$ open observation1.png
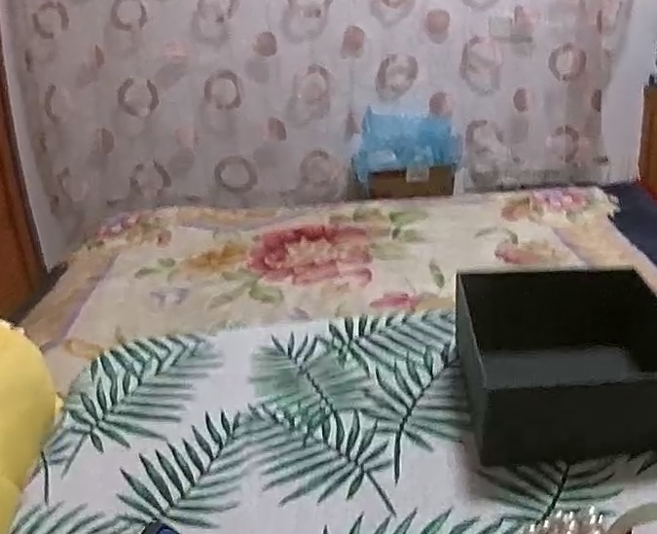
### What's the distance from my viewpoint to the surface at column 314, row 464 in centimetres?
33.1

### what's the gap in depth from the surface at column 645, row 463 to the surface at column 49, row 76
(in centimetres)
175.3

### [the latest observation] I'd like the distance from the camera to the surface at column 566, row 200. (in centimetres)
148.5

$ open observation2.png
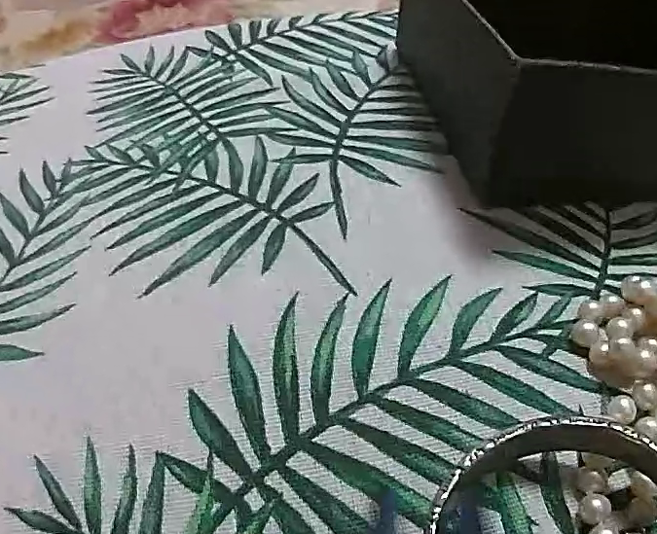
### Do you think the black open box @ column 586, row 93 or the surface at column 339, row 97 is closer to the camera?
black open box @ column 586, row 93

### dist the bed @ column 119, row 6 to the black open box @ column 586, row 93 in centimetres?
116.4

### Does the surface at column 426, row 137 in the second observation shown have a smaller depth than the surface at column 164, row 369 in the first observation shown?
yes

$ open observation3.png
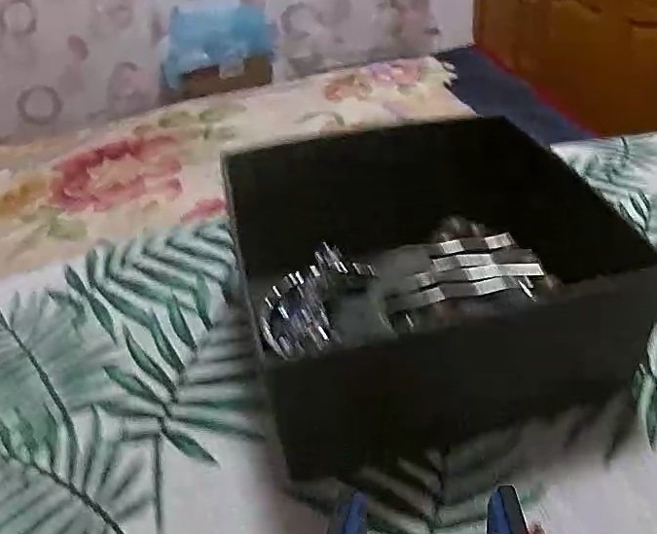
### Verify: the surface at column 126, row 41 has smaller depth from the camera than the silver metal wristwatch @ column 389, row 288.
no

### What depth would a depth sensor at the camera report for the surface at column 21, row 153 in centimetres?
121.4

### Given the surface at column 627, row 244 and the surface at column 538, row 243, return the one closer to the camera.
surface at column 627, row 244

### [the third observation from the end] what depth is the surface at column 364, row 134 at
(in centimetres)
220.4

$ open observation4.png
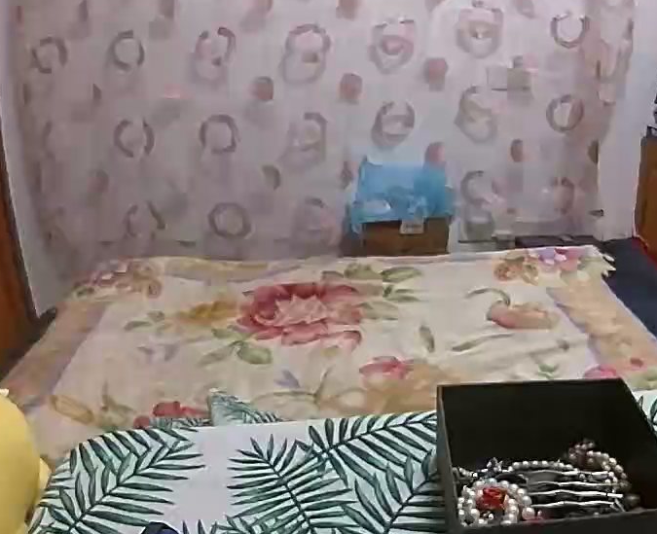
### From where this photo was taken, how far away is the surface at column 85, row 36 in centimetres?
196.9

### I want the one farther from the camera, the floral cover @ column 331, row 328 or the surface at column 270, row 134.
surface at column 270, row 134

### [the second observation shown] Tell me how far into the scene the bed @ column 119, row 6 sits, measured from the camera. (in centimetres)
109.0

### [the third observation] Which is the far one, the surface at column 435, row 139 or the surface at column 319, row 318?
surface at column 435, row 139

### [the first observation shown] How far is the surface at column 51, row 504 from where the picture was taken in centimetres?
31.9

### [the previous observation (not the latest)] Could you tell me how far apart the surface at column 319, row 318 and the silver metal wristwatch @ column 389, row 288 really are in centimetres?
2.8

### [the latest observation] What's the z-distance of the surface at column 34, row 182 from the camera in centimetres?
214.3

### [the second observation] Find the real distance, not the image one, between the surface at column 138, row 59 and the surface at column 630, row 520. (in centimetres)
27.8

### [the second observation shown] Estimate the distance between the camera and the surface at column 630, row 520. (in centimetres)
11.9

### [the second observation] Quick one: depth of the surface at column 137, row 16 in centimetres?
105.0

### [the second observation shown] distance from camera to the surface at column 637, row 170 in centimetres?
18.9

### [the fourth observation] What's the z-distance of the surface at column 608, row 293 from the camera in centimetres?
128.9

